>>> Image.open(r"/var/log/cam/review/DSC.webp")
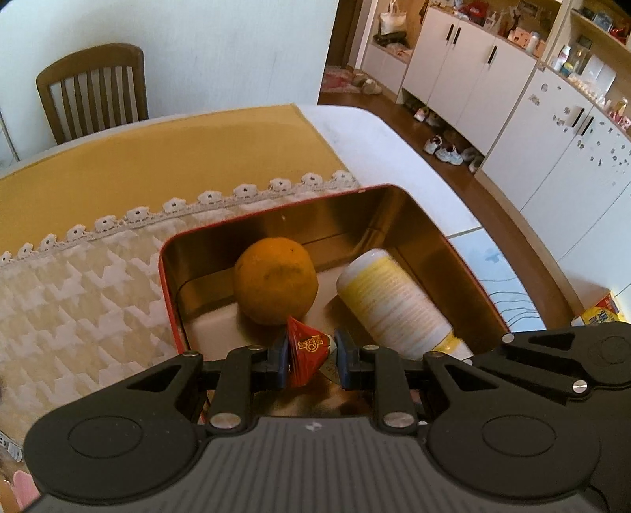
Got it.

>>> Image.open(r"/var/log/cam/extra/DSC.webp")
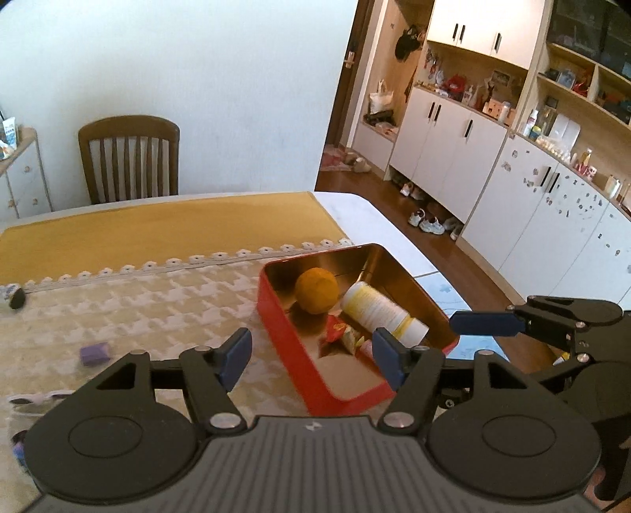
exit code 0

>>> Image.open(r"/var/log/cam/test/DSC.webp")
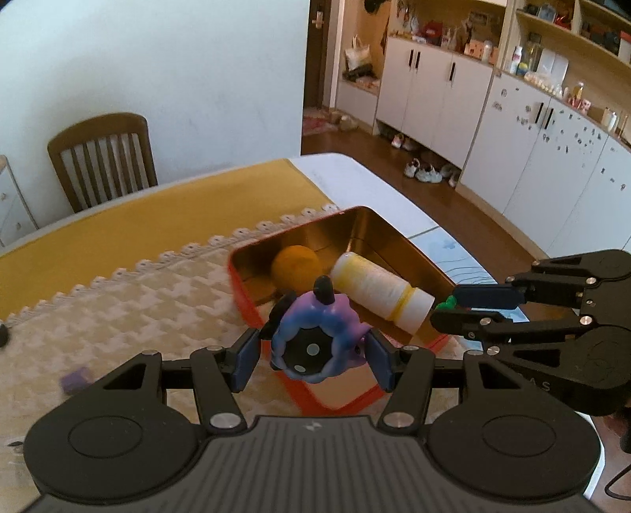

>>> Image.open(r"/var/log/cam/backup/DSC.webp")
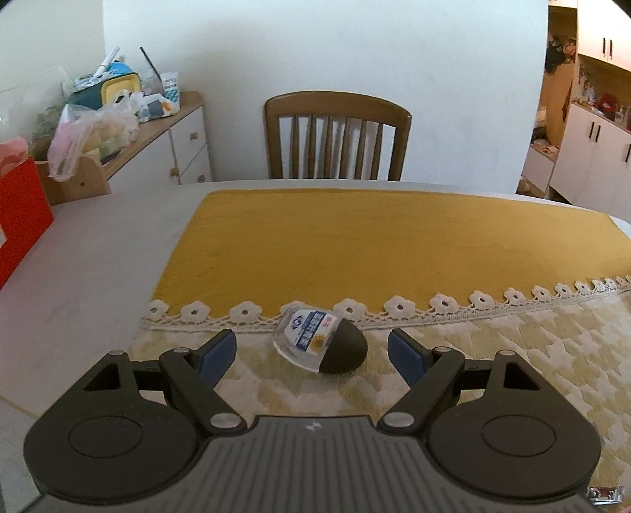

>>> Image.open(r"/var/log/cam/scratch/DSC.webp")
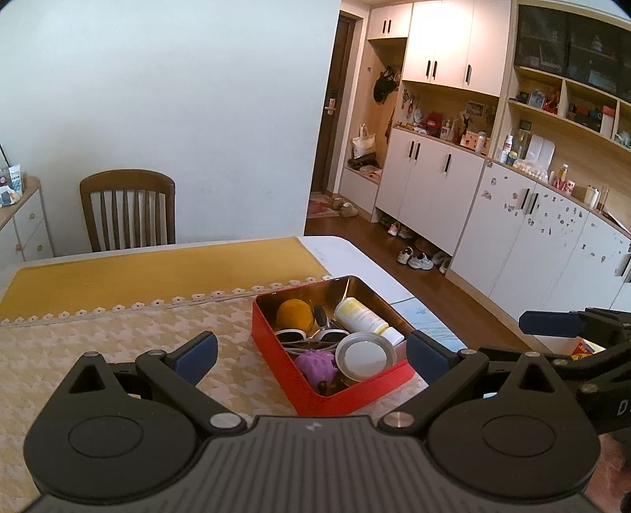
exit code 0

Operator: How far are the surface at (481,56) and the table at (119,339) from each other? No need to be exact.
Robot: 240 cm.
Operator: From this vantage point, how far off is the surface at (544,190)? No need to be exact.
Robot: 134 cm.
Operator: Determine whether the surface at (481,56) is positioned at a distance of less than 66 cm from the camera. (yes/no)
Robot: No.
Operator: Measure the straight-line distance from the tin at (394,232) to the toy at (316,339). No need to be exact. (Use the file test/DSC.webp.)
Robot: 22 cm.
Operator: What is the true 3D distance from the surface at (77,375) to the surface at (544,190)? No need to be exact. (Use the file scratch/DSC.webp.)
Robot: 201 cm.
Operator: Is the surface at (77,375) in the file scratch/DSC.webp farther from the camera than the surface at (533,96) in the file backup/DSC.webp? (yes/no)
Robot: No.
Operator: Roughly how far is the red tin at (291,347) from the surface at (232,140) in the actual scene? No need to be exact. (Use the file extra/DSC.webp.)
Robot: 107 cm.
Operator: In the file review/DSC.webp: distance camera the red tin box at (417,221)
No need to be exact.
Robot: 21 cm.
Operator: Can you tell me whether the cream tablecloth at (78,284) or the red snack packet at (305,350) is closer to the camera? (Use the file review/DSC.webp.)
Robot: The red snack packet.
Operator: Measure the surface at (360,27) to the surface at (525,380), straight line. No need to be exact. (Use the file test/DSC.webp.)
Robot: 320 cm.
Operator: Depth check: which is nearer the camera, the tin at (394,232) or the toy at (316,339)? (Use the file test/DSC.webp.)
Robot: The toy.
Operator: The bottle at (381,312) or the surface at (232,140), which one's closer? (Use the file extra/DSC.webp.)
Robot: The bottle at (381,312).
